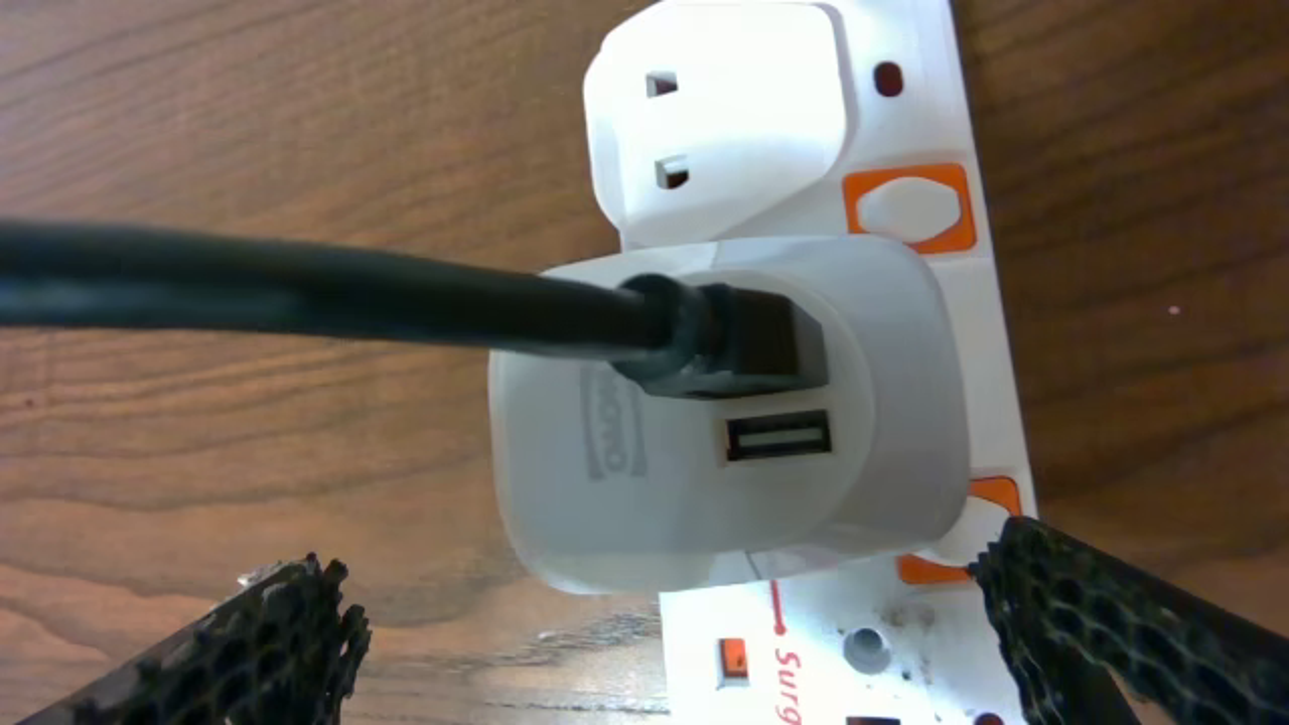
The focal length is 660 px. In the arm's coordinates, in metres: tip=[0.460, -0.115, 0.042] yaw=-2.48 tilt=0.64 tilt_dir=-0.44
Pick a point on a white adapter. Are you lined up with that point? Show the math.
White adapter: pixel (669, 494)
Where the gripper would land, going straight down: (637, 599)
Offset right in the picture ≈ 0.007 m
Offset up in the picture ≈ 0.016 m
Picture right, in the arm's axes = (cos(yaw), sin(yaw)) = (cos(-2.48), sin(-2.48)) = (-0.789, -0.614)
Picture up, in the arm's axes = (-sin(yaw), cos(yaw)) = (0.614, -0.789)
Move = offset right * picture right + offset up * picture up = 0.007 * (-0.789, -0.614) + 0.016 * (0.614, -0.789) = (0.004, -0.017) m
Goal = tip + move = (0.460, -0.115) + (0.004, -0.017) = (0.464, -0.132) m
Length of the move = sqrt(0.004^2 + (-0.017)^2) = 0.017 m
Lined up (within 0.02 m)? 0.017 < 0.02, so yes
